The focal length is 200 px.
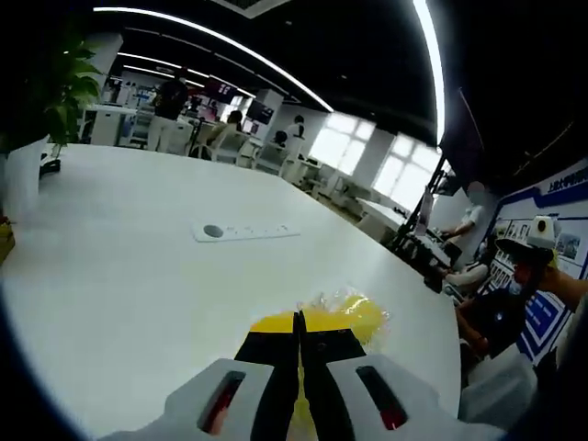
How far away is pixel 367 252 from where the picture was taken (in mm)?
638

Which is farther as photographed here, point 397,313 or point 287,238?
point 287,238

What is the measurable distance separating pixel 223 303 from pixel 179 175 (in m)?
0.47

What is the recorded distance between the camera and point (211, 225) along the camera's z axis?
14.65 inches

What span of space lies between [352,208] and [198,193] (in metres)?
4.81

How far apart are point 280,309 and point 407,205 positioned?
4849 mm

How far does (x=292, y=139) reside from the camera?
11.025 ft

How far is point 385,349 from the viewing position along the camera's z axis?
0.25 metres

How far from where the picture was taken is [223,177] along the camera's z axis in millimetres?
692

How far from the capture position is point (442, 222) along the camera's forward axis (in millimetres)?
3631

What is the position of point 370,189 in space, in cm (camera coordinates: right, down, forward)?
(187.5, -79.7, 473.9)

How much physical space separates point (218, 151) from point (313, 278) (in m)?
2.39

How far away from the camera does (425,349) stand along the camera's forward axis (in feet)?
0.87

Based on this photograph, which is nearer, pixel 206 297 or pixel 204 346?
pixel 204 346

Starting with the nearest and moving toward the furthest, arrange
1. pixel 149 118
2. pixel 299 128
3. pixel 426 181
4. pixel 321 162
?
pixel 149 118, pixel 299 128, pixel 426 181, pixel 321 162

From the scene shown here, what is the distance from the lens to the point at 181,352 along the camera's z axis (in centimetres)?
13.4

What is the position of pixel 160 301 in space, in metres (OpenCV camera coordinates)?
(-0.161, 0.095, 0.170)
